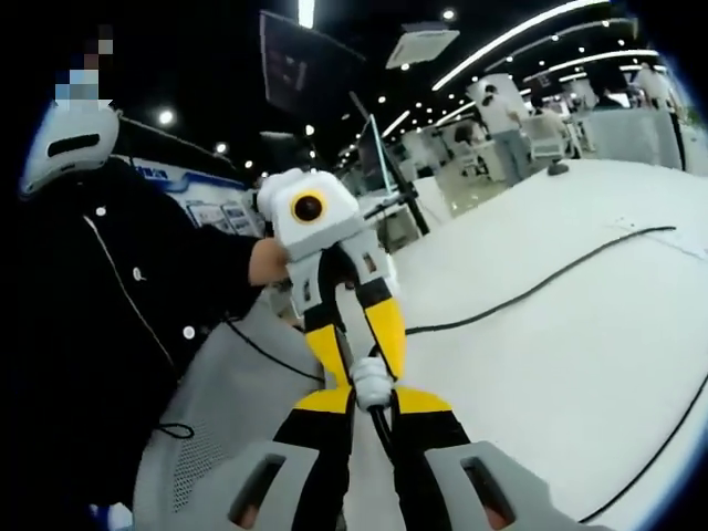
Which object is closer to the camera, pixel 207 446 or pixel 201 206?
pixel 207 446

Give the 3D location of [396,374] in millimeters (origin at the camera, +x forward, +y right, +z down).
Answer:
(118, 18, 55)

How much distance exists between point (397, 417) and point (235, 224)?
378.5cm

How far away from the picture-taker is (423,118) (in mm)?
4843

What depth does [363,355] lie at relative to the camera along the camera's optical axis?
1.127 ft

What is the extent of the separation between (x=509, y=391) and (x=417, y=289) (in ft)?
0.919

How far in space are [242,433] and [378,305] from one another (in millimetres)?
202

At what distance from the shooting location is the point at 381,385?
0.108m

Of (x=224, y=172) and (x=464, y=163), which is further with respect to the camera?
(x=464, y=163)

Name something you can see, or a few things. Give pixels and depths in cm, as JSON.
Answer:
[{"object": "gland", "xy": [374, 382], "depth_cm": 11.0}]

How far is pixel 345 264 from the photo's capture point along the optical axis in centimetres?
21.0

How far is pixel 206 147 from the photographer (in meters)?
2.564

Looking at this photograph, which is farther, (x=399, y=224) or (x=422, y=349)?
(x=399, y=224)

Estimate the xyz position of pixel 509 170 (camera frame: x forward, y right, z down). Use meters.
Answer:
(2.819, 2.243, -1.572)

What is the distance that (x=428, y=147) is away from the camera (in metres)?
4.889

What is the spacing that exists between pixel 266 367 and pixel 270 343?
53 millimetres

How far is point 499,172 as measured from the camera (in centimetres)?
327.9

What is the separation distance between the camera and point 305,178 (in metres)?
0.175
